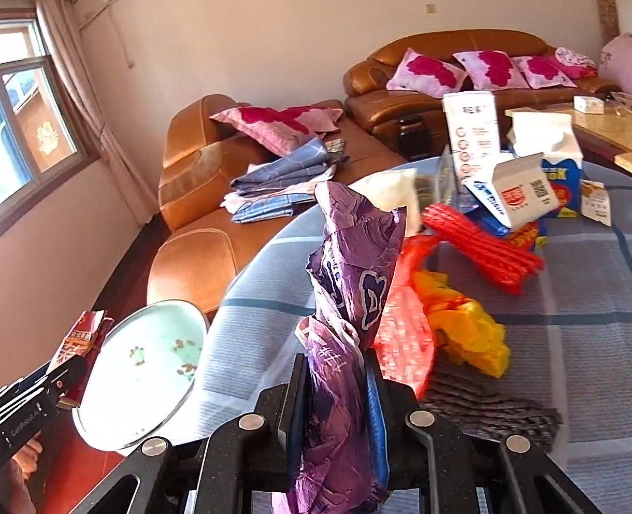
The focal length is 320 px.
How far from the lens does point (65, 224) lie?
1595 millimetres

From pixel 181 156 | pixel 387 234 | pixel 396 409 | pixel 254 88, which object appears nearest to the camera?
pixel 396 409

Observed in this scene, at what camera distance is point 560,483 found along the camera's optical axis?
0.131 feet

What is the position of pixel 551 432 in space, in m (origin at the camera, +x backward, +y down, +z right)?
(-0.117, 0.092, 0.126)

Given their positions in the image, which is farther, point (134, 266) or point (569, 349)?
point (134, 266)

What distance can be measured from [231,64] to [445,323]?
2.69 metres

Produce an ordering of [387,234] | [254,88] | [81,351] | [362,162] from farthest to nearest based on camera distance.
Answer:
[254,88] > [362,162] > [81,351] > [387,234]

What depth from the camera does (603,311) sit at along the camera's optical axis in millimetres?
173

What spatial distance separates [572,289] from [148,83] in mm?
2943

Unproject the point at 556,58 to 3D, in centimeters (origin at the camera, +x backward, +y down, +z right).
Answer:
(-171.2, -173.6, 196.6)

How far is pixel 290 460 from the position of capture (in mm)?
64

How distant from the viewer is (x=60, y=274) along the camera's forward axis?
1462mm

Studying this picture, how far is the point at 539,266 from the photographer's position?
195 mm

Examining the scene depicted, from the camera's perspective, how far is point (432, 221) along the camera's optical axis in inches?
10.28

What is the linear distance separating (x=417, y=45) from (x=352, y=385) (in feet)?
8.62

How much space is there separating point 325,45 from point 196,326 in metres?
2.55

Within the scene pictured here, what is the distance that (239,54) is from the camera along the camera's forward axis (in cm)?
215.2

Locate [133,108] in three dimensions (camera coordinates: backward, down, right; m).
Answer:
(-2.219, -1.307, -1.575)

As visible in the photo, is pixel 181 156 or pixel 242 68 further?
pixel 242 68

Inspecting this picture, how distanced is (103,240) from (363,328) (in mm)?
2432

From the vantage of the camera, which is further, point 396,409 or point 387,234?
point 387,234

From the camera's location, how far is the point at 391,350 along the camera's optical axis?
6.38 inches

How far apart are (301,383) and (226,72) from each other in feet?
8.94
